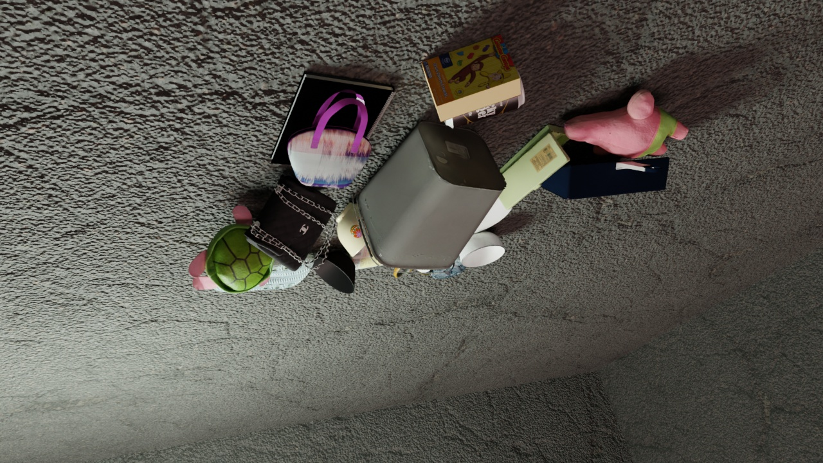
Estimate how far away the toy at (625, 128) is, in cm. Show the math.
Endpoints: (564, 124), (688, 131)
Physical span ≈ 23.8 cm
Apparent span = √((688 − 564)² + (131 − 124)²) = 124 px
Focal length ≈ 590 px
Distance from the camera = focal length × physical span ÷ apparent span = 590 × 23.8 ÷ 124 = 113.2 cm
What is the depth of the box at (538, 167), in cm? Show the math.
Endpoints: (498, 198), (567, 137)
Physical span ≈ 18.5 cm
Apparent span = √((567 − 498)² + (198 − 137)²) = 92 px
Distance from the camera = focal length × physical span ÷ apparent span = 590 × 18.5 ÷ 92 = 118.6 cm
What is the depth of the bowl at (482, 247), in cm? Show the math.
Endpoints: (461, 250), (505, 250)
Physical span ≈ 10.8 cm
Apparent span = 505 − 461 = 44 px
Distance from the camera = focal length × physical span ÷ apparent span = 590 × 10.8 ÷ 44 = 144.8 cm
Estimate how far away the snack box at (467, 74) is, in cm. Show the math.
Endpoints: (432, 98), (517, 70)
Physical span ≈ 13.5 cm
Apparent span = √((517 − 432)² + (98 − 70)²) = 89 px
Distance from the camera = focal length × physical span ÷ apparent span = 590 × 13.5 ÷ 89 = 89.5 cm
